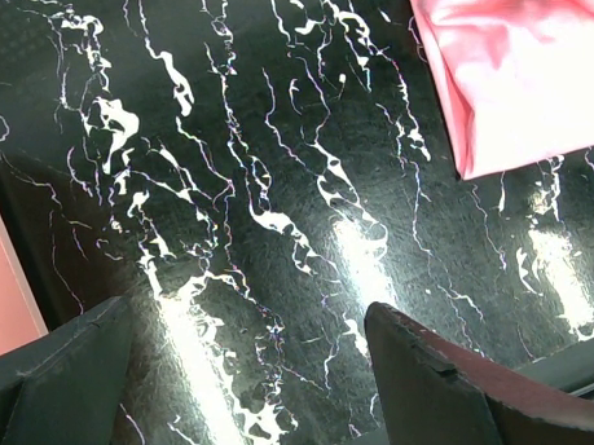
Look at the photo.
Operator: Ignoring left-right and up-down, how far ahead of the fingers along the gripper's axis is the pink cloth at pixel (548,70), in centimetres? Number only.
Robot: 26.9
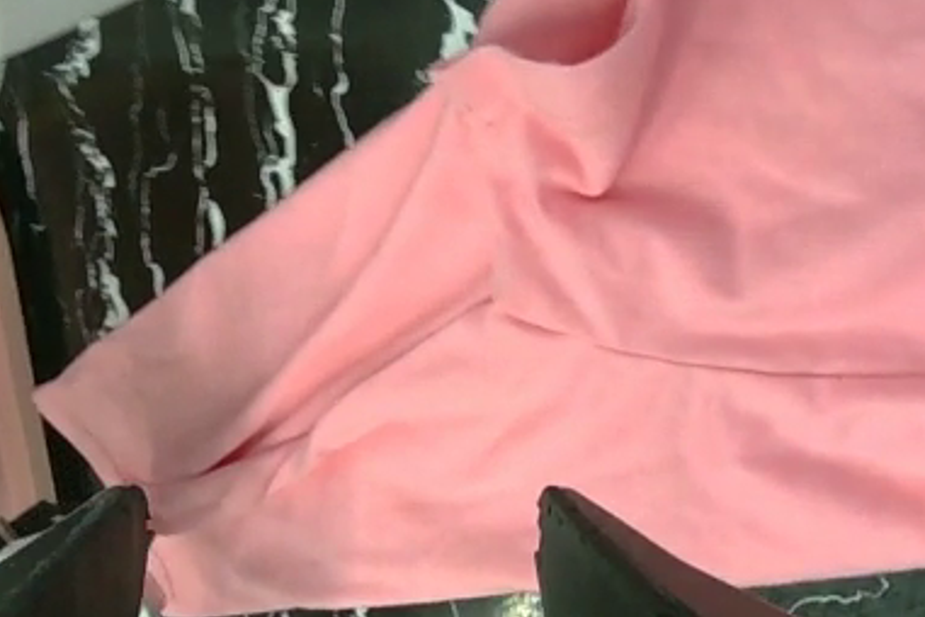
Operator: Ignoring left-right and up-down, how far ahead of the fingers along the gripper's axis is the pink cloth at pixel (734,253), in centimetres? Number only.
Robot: 9.4
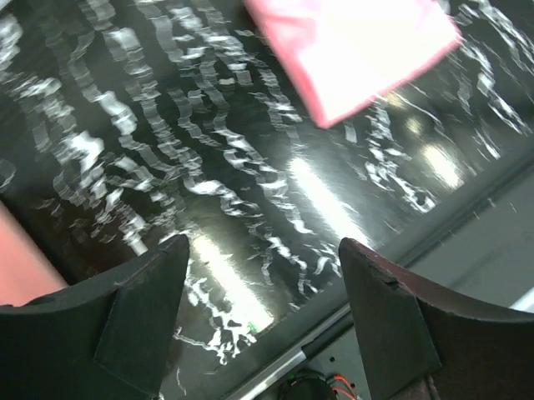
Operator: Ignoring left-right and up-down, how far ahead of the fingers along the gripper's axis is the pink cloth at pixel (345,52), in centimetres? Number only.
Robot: 28.7
